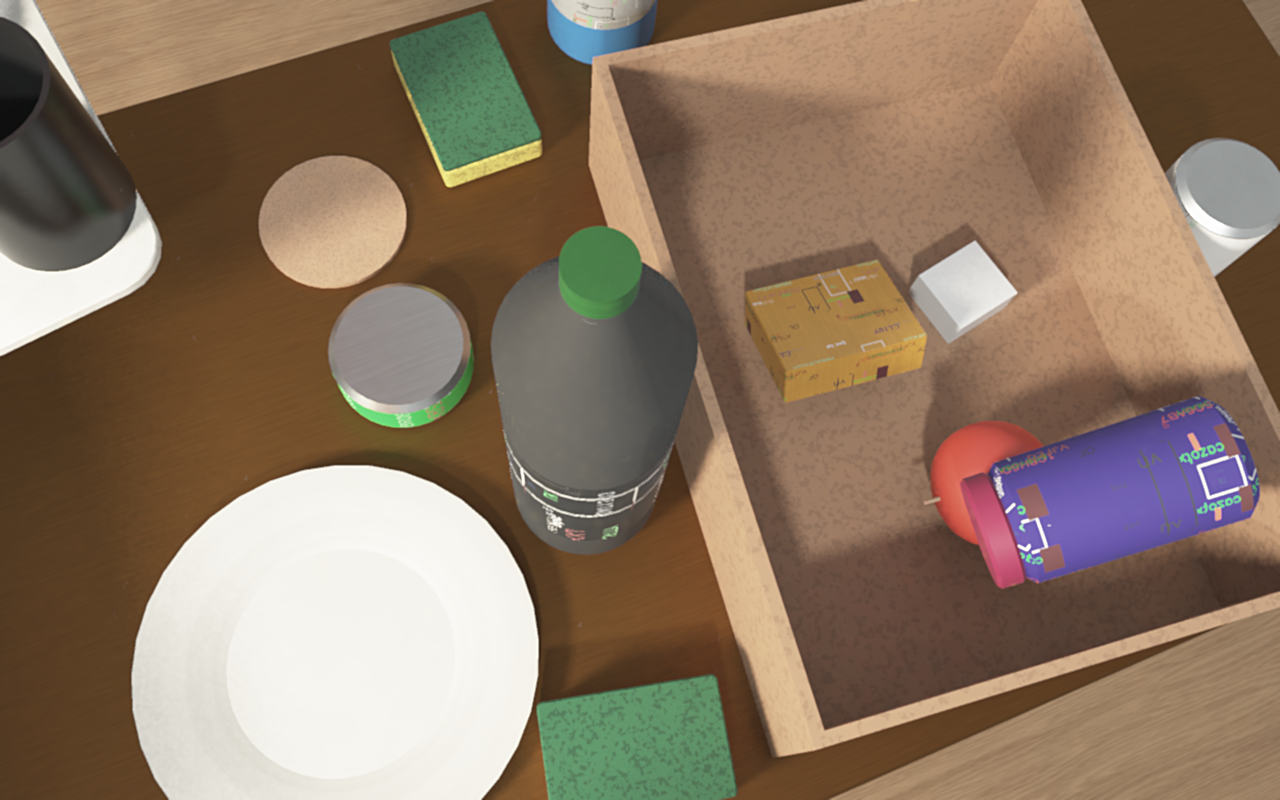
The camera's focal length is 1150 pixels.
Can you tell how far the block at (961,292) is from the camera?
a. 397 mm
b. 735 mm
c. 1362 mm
b.

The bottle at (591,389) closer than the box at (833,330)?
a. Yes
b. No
a.

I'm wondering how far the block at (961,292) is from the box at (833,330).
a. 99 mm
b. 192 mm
a.

